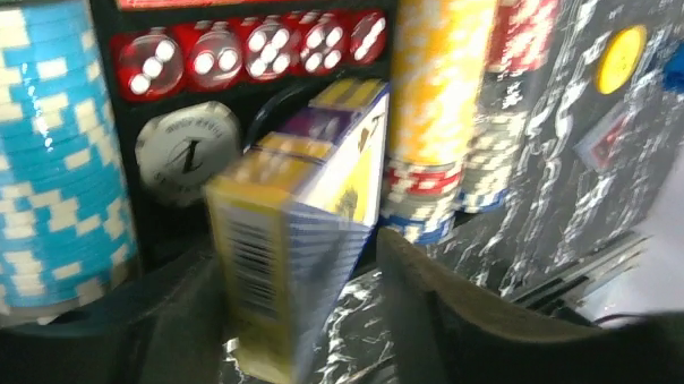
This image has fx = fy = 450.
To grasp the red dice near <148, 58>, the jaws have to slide left.
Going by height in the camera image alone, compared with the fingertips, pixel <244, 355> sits lower.
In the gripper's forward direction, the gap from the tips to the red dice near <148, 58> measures 18 millimetres.
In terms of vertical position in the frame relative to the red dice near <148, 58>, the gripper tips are further down.
